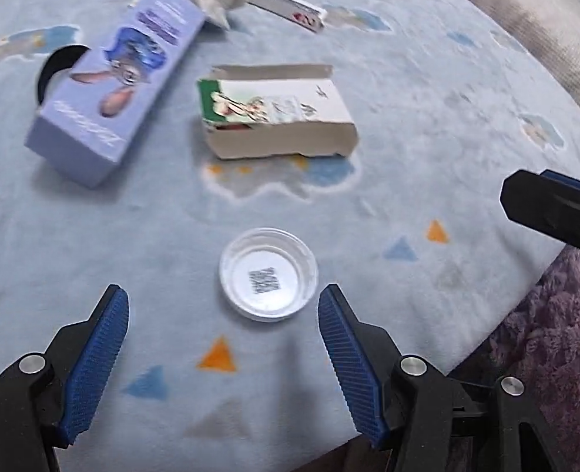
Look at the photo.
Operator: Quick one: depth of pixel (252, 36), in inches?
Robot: 10.1 in.
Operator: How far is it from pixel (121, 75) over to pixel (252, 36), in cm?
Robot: 14.0 cm.
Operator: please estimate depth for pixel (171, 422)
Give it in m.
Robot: 0.121 m.
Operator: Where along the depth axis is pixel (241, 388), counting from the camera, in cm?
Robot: 13.5 cm.
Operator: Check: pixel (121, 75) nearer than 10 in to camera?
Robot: Yes.
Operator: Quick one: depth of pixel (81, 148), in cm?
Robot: 13.3 cm.
